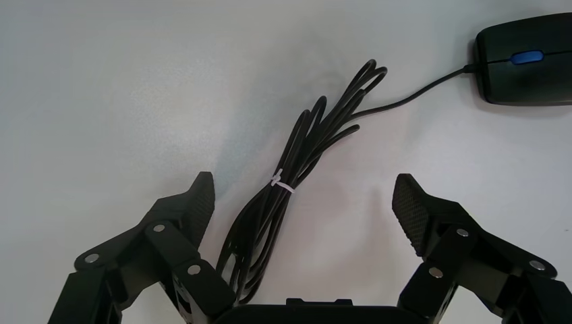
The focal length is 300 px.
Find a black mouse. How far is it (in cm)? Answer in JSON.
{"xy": [522, 61], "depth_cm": 18.0}
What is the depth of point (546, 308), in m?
0.077
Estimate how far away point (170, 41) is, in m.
0.168
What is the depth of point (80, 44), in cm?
16.2
